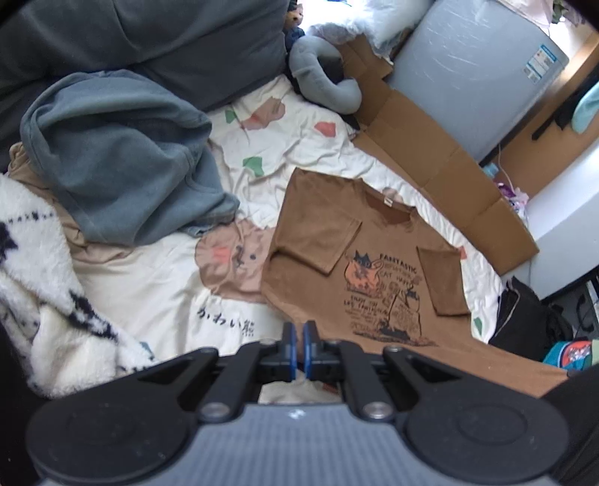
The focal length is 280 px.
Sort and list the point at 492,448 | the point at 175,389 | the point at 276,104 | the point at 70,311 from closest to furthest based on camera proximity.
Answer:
the point at 492,448 → the point at 175,389 → the point at 70,311 → the point at 276,104

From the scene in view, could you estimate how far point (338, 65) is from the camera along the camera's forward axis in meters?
0.743

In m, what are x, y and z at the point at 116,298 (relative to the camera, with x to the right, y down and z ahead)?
(-0.281, 0.058, 0.366)

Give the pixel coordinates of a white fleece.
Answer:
(49, 299)

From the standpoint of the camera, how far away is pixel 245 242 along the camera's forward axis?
1.680 feet

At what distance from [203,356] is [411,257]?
2.196 ft

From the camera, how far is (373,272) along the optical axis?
1.942ft

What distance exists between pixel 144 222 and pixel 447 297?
2.373 ft

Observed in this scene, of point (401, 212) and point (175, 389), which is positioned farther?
point (401, 212)

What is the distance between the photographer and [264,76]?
65.4cm

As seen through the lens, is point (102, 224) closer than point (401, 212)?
Yes

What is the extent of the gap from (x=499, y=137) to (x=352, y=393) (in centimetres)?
100.7

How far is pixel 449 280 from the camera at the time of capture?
26.81 inches

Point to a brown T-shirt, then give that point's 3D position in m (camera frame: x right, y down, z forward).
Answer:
(344,269), at (0.107, 0.016, 0.568)

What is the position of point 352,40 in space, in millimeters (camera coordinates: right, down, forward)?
(206, -777, 711)

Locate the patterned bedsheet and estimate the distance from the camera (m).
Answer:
(150,284), 0.396 m

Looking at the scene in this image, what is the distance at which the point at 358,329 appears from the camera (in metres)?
0.506

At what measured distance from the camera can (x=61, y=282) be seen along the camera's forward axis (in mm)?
246

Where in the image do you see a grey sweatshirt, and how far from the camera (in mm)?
[116,157], 347 mm

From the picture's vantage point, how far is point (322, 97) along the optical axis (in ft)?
2.327

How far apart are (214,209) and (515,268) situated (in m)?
0.995
